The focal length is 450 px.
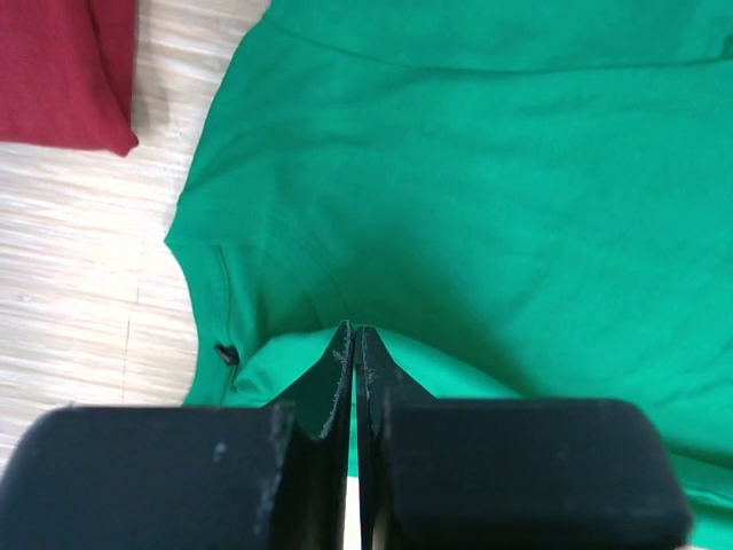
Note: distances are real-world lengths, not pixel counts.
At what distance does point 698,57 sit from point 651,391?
7.45 inches

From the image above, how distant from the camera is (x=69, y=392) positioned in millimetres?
310

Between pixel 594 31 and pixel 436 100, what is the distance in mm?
69

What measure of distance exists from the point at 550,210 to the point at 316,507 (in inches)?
8.05

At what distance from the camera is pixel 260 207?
0.231 meters

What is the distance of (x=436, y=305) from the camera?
0.254 m

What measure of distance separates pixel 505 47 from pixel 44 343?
32.0 centimetres

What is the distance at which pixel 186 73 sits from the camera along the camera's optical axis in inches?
8.01

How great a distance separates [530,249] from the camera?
234 mm

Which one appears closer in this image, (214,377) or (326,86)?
(326,86)

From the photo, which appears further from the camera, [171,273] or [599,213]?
[171,273]

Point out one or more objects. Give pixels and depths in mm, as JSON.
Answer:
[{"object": "collar", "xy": [353, 336], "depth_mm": 129}]

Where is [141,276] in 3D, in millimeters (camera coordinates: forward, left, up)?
(259, 131, 0)

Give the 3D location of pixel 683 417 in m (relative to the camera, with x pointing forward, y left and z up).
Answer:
(0.286, -0.203, -0.090)

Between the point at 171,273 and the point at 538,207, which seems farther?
the point at 171,273

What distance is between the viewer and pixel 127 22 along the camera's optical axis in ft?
0.606

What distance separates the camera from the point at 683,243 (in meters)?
0.229

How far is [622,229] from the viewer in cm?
22.7
